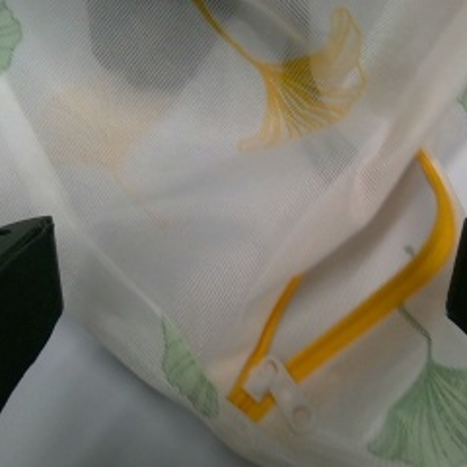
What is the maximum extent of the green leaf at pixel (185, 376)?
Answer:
approx. 2.1cm
